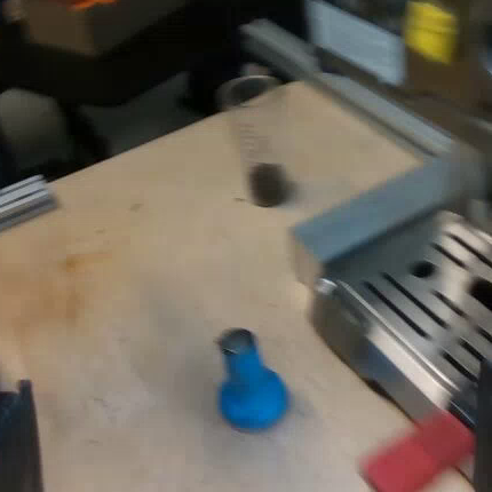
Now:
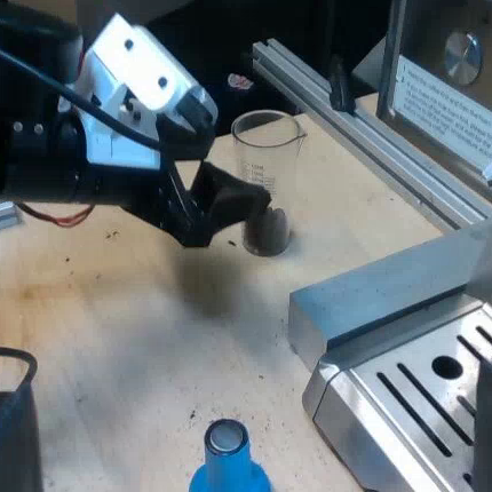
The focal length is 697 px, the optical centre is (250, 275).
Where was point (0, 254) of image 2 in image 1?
[44, 234]
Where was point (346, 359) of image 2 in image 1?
[338, 277]
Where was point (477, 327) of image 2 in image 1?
[450, 235]
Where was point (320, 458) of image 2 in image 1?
[326, 362]
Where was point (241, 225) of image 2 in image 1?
[244, 183]
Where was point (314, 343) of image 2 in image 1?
[311, 268]
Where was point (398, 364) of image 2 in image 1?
[382, 273]
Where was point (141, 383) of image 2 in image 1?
[171, 322]
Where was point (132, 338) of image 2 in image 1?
[161, 287]
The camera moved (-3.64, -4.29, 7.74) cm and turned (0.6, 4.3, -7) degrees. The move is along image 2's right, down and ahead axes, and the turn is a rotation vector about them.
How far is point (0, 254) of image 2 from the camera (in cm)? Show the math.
Match in image 1: (44, 234)
Lens distortion: small
Without the rotation = (44, 234) rotated by (-0.6, -4.3, 7) degrees = (-8, 212)
Parallax in y = 212 - 254 = -42 px
Pixels from centre = 212 - 275 = -63 px
Depth = (focal length * move down - pixels from centre * move ahead) / parallax = (697 * (-4.29) - (-63) * 7.74) / (-42) = (-2990.13 - (-487.62)) / (-42) = -2502.51 / (-42) = 59.6 cm
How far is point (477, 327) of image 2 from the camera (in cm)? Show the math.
Match in image 1: (450, 235)
Lens distortion: small
Without the rotation = (450, 235) rotated by (-0.6, -4.3, 7) degrees = (397, 264)
Parallax in x = 397 - 477 = -80 px
Pixels from centre = 397 - 250 = 147 px
Depth = (focal length * move right - pixels from centre * move ahead) / parallax = (697 * (-3.64) - 147 * 7.74) / (-80) = (-2537.08 - 1137.78) / (-80) = -3674.86 / (-80) = 45.9 cm
